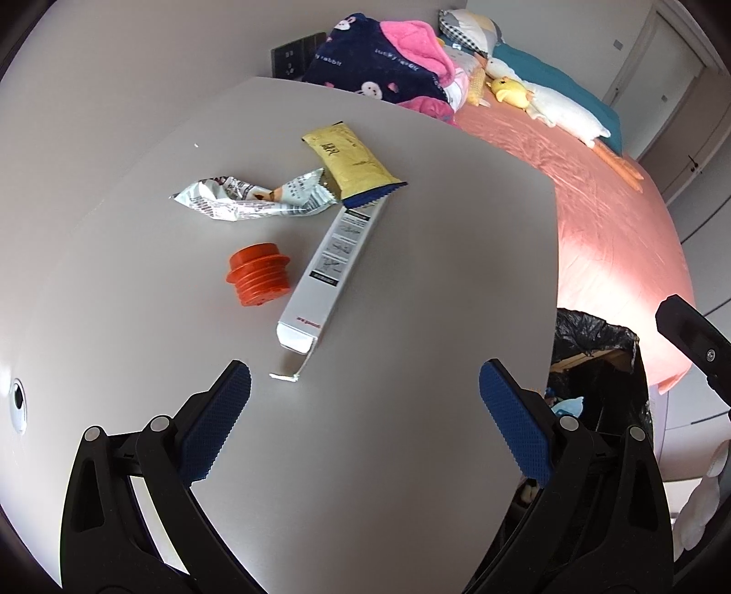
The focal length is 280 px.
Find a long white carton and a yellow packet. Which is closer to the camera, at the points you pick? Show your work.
Long white carton: at (300, 326), depth: about 15.9 cm
Yellow packet: at (364, 180), depth: about 18.5 cm
Comparison: 15.9 < 18.5
Answer: long white carton
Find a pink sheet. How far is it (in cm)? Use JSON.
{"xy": [597, 244], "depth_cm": 69.3}
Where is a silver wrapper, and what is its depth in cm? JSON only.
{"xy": [222, 198], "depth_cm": 19.2}
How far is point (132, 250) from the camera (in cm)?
19.0
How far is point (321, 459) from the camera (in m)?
0.15
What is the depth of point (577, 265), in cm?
70.8
